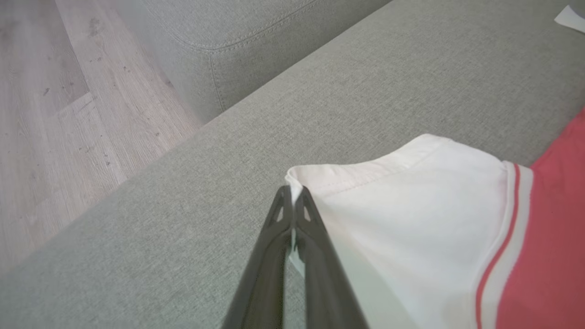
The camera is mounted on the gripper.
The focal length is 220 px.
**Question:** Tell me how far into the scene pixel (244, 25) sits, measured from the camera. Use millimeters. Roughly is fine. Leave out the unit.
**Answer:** 288

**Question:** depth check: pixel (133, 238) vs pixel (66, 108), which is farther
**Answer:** pixel (66, 108)

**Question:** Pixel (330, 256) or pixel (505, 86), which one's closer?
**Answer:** pixel (330, 256)

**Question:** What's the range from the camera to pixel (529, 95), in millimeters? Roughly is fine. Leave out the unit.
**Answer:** 163

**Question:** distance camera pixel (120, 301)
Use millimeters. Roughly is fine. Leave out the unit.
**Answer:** 142

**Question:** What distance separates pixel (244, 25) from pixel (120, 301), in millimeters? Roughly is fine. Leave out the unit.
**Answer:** 320

